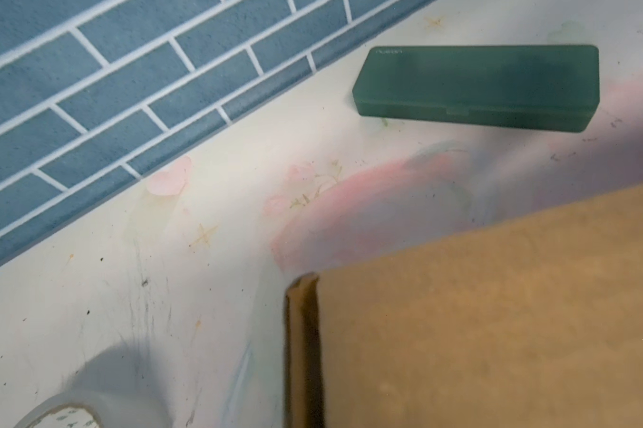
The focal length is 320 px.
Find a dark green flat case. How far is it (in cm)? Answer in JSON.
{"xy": [477, 87], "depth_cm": 27.1}
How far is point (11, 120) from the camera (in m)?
0.297
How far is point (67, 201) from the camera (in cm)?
37.0
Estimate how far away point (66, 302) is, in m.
0.292
